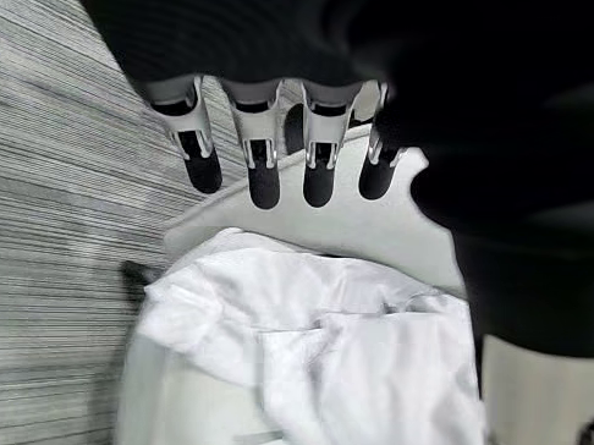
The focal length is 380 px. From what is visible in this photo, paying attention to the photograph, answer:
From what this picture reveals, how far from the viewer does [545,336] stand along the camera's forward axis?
0.060 metres

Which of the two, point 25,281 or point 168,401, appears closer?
point 168,401

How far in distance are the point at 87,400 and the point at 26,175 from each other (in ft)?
1.055

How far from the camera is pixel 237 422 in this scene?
28.8 cm

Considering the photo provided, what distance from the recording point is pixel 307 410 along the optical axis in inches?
11.09

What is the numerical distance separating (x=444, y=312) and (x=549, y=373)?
0.289 metres

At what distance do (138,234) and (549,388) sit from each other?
626 millimetres

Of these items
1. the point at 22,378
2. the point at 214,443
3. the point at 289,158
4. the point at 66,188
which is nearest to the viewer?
the point at 214,443

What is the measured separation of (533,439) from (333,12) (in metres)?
0.081

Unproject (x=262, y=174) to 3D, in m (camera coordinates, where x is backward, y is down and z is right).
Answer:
(-0.174, -0.021, -0.016)

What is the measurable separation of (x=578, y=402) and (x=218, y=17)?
8.6cm

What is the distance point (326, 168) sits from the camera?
0.170m

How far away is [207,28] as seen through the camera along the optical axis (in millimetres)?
67

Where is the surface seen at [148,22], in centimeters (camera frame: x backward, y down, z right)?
(-6.8, -3.3, -2.5)

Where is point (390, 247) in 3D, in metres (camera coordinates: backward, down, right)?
(-0.360, 0.024, 0.088)

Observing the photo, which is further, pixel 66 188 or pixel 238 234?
pixel 66 188

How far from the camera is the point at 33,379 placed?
47.5 centimetres

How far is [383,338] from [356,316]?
0.097ft

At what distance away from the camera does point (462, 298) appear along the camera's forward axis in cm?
36.9

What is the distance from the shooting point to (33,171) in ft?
1.753

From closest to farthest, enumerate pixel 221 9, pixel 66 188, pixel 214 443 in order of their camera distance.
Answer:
1. pixel 221 9
2. pixel 214 443
3. pixel 66 188

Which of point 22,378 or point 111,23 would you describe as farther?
point 22,378

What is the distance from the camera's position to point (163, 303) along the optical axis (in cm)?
29.8
